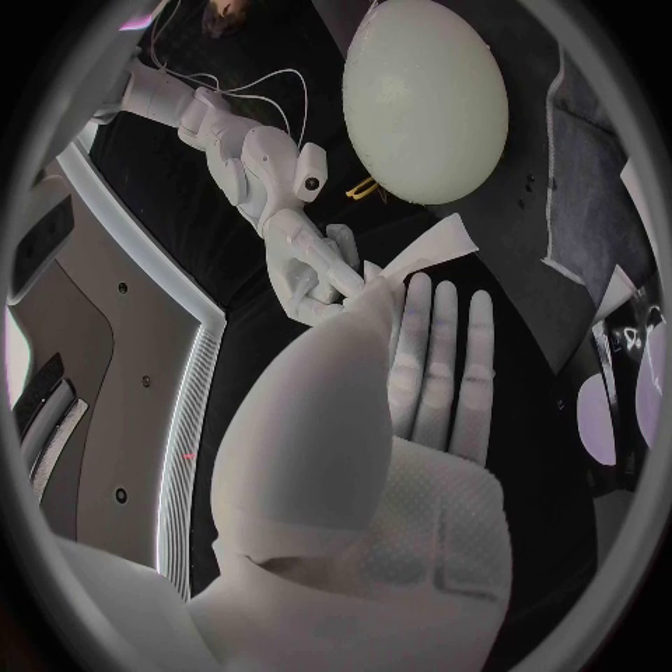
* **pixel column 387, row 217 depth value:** 35.3 inches
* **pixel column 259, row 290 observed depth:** 50.6 inches
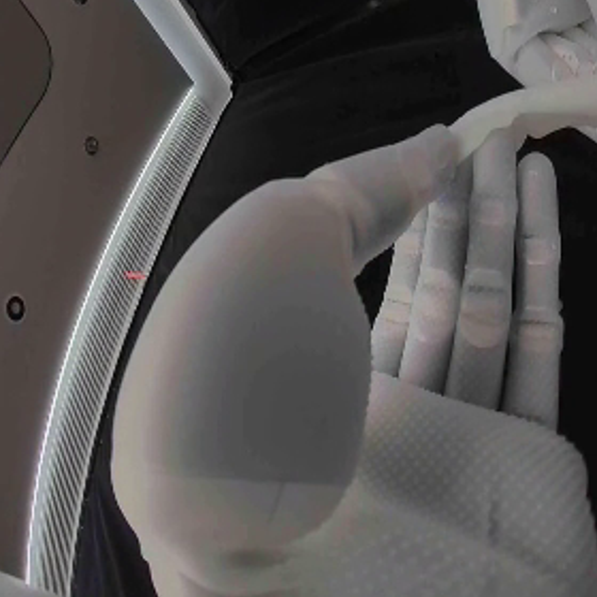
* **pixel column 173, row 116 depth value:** 44.7 inches
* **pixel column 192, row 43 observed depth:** 45.0 inches
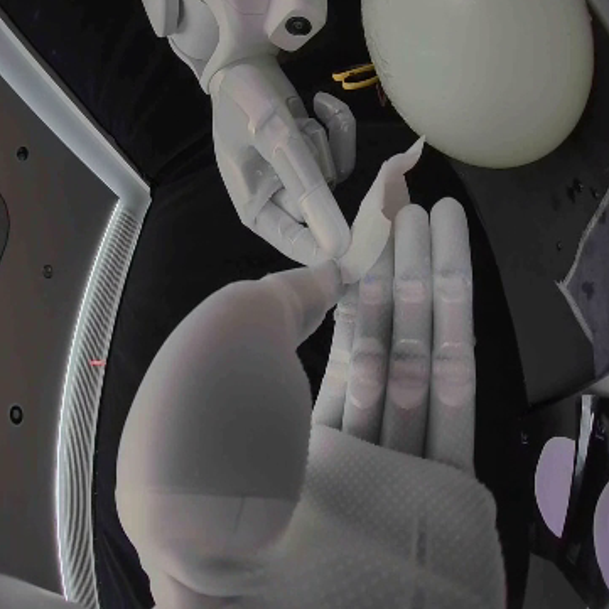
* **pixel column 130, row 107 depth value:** 34.6 inches
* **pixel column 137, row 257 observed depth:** 43.2 inches
